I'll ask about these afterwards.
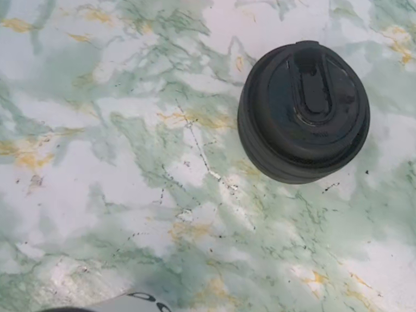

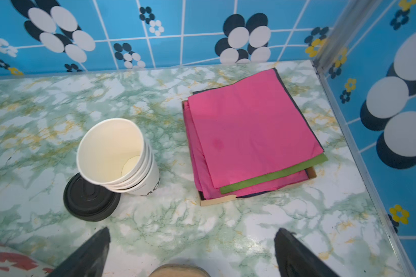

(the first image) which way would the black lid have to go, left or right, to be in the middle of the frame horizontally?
left
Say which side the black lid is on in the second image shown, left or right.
left
